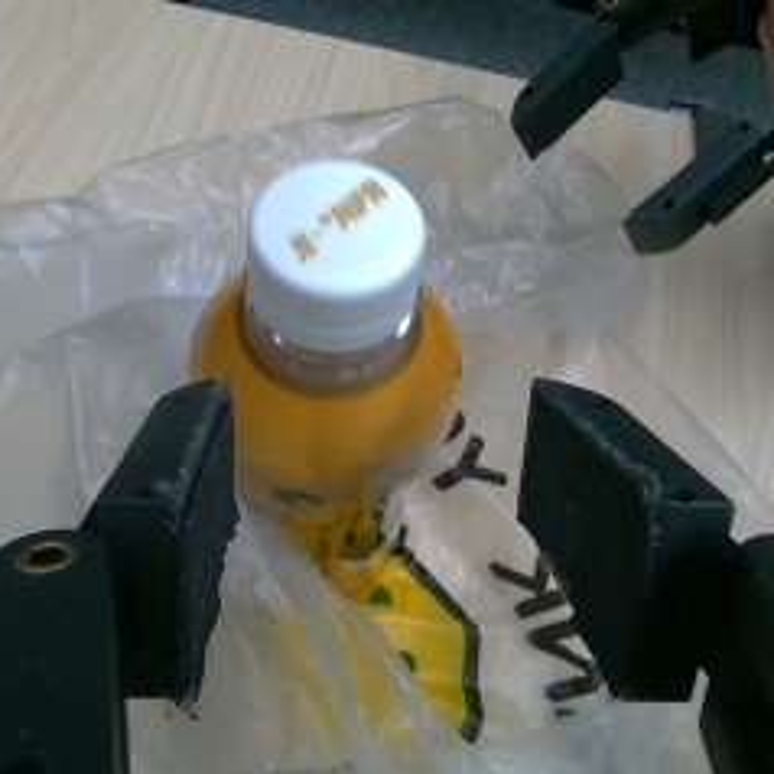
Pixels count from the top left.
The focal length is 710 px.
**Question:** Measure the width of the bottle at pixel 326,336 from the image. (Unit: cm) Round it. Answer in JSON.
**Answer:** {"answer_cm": 6}

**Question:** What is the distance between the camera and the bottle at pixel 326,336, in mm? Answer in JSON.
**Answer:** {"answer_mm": 119}

